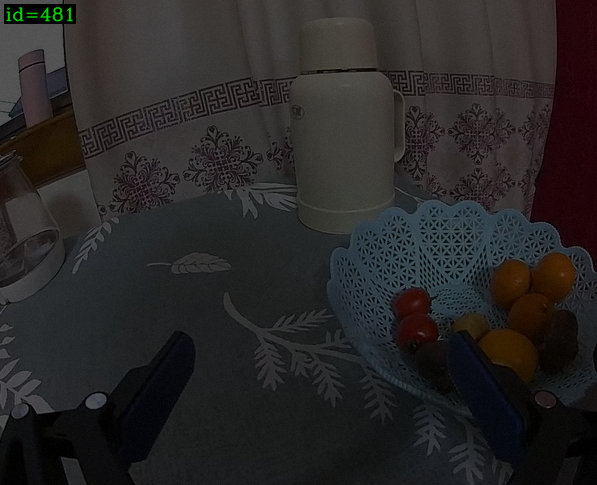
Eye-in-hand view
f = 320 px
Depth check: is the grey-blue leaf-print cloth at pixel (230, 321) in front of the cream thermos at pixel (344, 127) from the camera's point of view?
Yes

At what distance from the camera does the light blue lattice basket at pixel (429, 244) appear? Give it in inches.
11

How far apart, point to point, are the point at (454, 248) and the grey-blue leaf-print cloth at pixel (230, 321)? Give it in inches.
8

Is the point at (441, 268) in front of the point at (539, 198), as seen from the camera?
Yes

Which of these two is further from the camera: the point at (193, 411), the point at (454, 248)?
point at (454, 248)

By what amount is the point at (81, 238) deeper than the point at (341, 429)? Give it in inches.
11

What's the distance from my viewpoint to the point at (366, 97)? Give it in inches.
12

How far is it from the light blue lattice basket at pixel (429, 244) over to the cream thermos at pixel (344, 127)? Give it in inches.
6

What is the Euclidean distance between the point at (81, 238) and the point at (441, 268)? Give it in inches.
20

